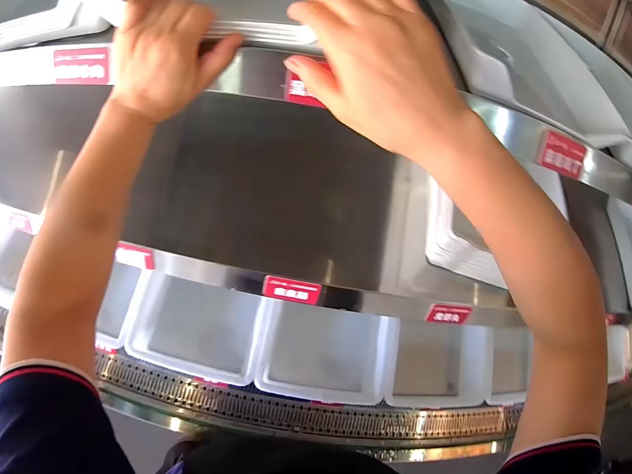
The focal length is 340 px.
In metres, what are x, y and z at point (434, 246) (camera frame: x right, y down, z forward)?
(0.176, 0.017, 0.477)

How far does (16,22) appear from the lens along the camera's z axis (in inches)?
8.26

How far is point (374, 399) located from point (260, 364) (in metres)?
0.270

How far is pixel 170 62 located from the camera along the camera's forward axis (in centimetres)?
22.0

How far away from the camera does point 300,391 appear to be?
2.257 feet

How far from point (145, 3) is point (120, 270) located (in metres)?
0.665

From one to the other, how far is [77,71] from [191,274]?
33.6 cm

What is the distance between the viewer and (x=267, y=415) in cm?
71.9

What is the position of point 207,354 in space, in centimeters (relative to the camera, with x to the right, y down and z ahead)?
(-24.7, 29.1, 75.9)

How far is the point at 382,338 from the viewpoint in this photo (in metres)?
0.759

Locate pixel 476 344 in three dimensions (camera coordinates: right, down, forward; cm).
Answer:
(42.9, 27.8, 77.9)

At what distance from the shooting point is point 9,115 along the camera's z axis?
160.5 cm

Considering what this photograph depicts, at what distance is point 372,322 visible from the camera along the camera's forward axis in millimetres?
815

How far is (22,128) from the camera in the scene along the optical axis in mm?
1776

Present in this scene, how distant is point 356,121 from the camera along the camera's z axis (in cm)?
20.8
